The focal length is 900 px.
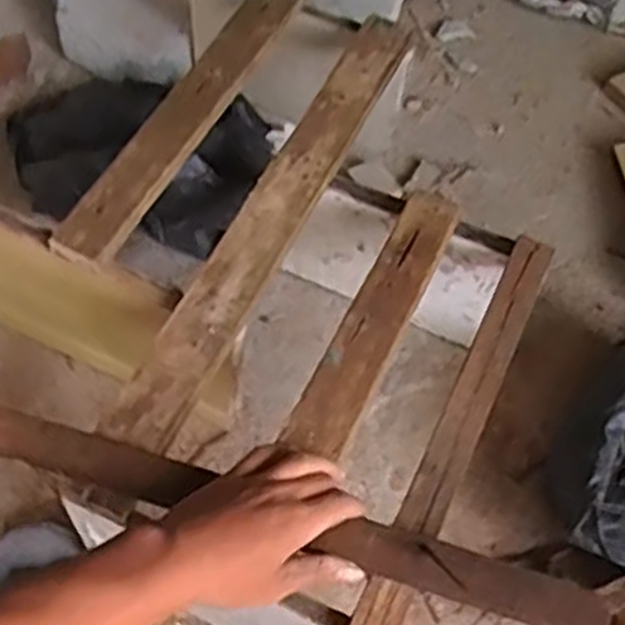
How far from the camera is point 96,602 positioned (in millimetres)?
448

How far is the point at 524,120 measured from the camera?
1.065 m

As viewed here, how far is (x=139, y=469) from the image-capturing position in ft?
2.010

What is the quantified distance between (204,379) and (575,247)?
18.60 inches

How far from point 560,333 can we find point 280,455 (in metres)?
0.418

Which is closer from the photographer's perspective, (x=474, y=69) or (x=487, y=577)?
(x=487, y=577)

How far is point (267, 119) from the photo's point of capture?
1.052 meters

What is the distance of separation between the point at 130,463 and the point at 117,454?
0.011 m

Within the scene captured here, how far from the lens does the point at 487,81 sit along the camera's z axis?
1.097 m

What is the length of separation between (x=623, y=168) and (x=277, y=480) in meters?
0.617

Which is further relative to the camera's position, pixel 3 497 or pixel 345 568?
pixel 3 497

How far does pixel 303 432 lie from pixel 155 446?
10.6cm

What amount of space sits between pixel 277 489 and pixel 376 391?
0.982 feet

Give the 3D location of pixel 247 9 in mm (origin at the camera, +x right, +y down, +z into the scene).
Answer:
(-64, -298, 889)

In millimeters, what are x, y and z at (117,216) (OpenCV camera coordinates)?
(-162, -80, 747)

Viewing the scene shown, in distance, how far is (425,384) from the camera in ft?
2.877

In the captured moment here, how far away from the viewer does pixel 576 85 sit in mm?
1102

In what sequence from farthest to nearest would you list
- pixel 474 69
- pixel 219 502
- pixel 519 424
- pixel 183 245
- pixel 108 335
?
pixel 474 69, pixel 183 245, pixel 519 424, pixel 108 335, pixel 219 502

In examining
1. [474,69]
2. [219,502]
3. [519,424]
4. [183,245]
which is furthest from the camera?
[474,69]

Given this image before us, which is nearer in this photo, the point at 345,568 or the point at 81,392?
the point at 345,568

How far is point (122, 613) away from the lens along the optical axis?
0.465 metres

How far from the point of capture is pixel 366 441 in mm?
828

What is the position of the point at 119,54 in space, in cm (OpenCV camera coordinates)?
(-22.2, -29.5, 103.1)
